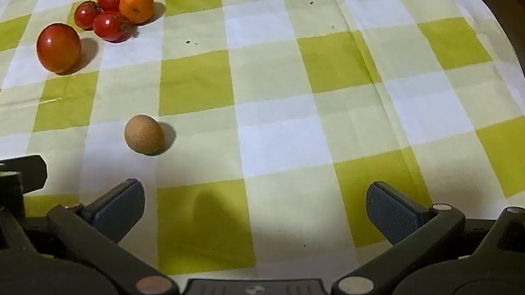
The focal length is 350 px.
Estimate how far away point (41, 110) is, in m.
0.247
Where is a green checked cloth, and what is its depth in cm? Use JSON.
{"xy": [324, 59], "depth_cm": 26.0}
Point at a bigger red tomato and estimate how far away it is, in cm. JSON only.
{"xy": [57, 44], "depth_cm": 24.9}
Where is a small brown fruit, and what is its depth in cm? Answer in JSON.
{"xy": [145, 136], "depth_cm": 21.0}
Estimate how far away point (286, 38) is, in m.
0.277
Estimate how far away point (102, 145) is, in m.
0.227
